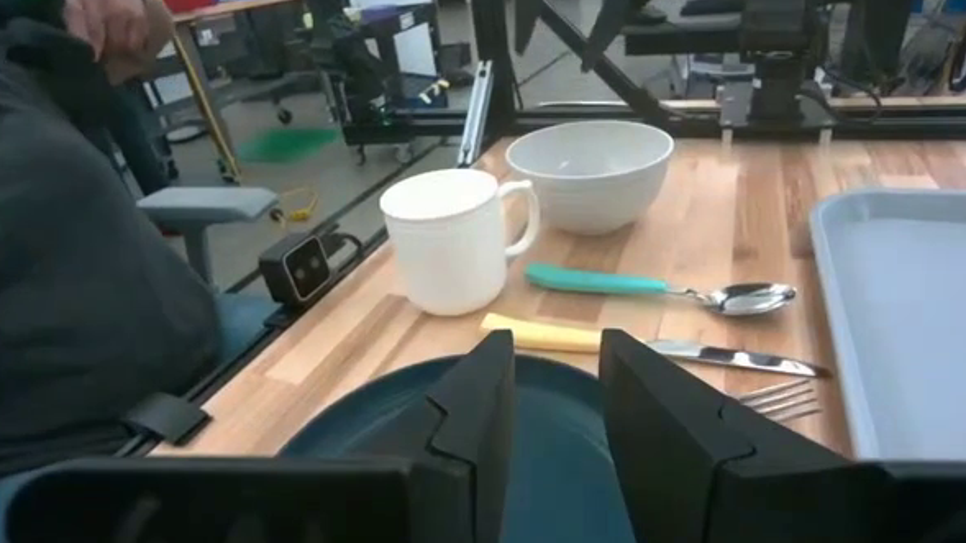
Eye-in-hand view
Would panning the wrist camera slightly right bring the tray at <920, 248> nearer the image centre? yes
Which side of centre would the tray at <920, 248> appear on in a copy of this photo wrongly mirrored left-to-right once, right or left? left
